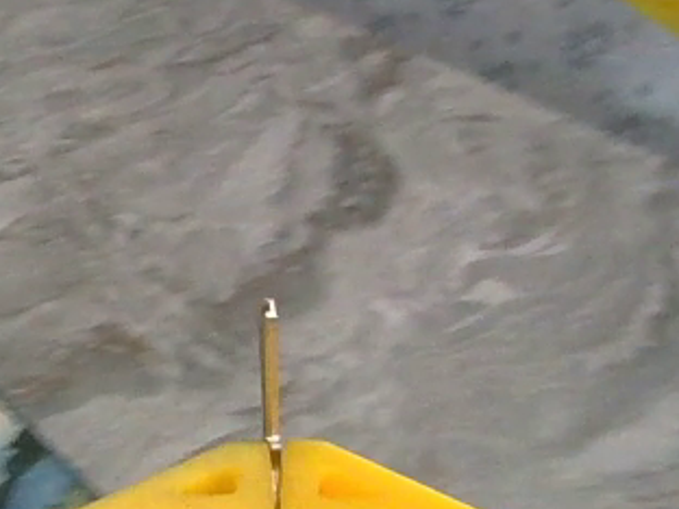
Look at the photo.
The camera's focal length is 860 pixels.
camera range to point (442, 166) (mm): 606
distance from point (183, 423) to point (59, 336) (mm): 81
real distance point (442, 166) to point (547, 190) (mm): 75
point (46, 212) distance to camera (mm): 491
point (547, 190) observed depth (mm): 613
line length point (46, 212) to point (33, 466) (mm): 224
